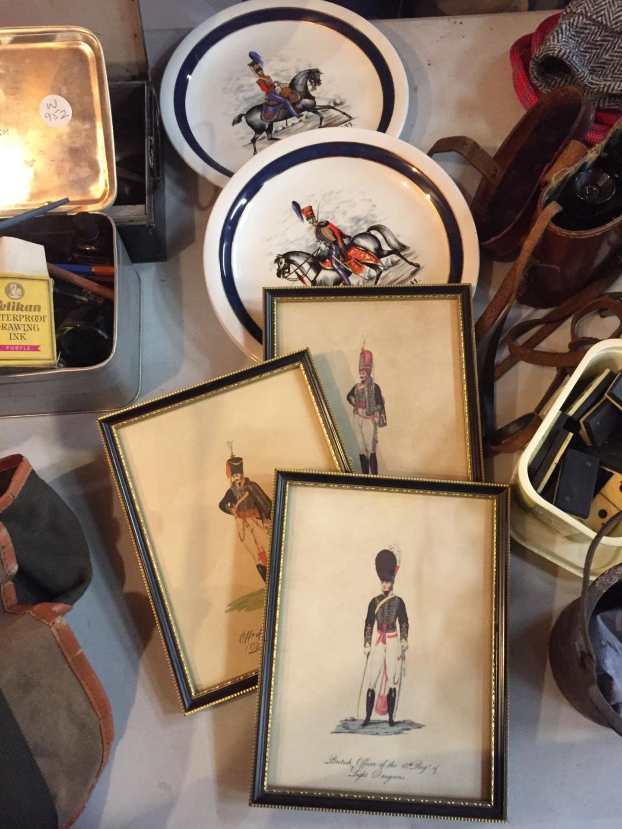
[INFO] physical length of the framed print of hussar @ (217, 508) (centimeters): 28.2
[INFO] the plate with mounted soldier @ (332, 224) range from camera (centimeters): 85.3
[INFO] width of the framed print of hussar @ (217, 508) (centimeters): 18.9
